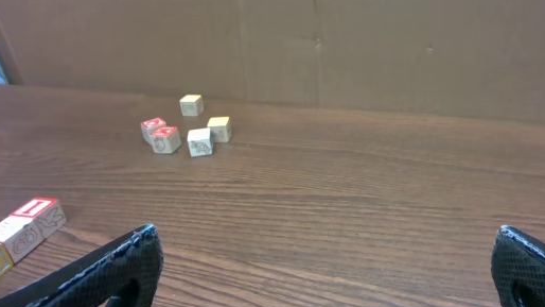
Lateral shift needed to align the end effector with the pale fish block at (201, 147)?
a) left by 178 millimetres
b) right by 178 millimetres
a
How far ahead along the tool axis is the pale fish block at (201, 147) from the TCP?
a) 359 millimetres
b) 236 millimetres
a
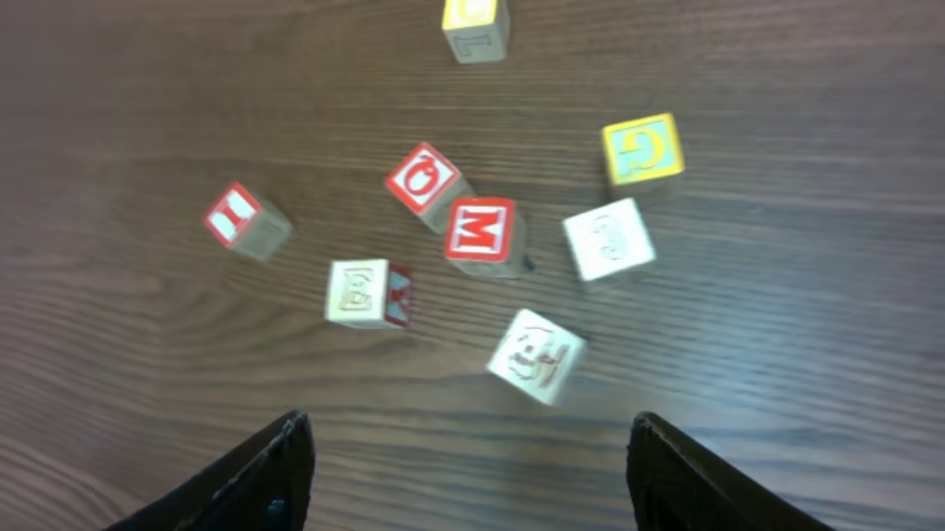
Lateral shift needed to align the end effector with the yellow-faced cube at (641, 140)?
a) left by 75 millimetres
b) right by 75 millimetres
b
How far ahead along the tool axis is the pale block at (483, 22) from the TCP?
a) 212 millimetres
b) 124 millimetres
a
